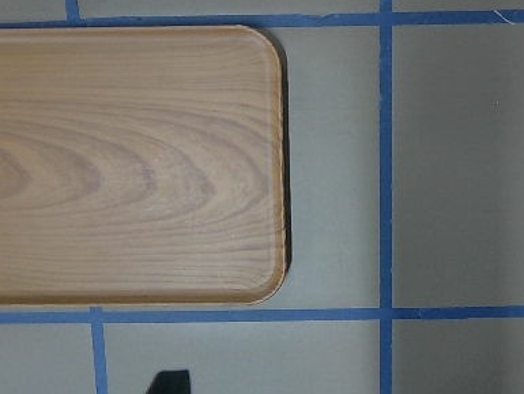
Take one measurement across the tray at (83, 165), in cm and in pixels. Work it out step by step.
Real size ≈ 22.4 cm
Opposite edges: (87, 28), (90, 302)
Size in pixels = √((90 - 87)² + (302 - 28)²) = 274 px
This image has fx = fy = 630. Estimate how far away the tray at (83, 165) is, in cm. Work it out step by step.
Depth = focal length × real size / size in pixels = 630 × 22.4 / 274 = 51.5 cm
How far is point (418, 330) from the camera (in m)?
0.529
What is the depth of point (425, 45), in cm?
49.2
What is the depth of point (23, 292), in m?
0.526
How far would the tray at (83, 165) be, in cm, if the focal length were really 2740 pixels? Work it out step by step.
Depth = focal length × real size / size in pixels = 2740 × 22.4 / 274 = 224.0 cm
